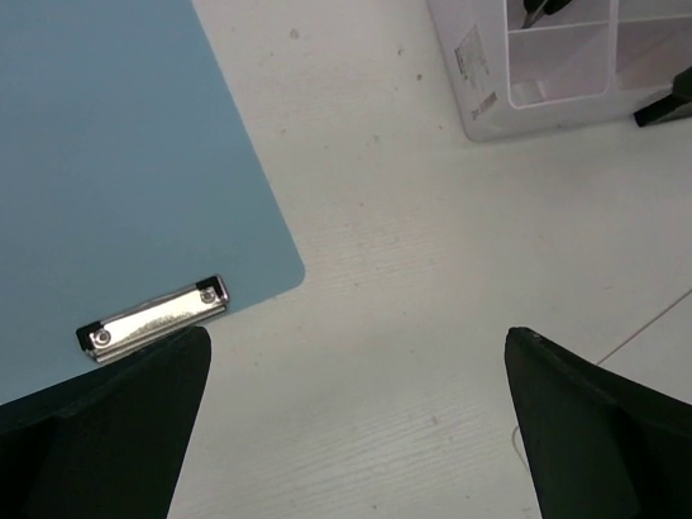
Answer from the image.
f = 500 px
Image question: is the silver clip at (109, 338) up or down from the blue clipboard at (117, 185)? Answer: Down
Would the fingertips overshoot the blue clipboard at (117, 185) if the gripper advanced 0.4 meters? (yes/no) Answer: Yes
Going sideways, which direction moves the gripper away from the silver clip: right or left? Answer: Right
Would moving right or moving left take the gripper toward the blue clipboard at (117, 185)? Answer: Left
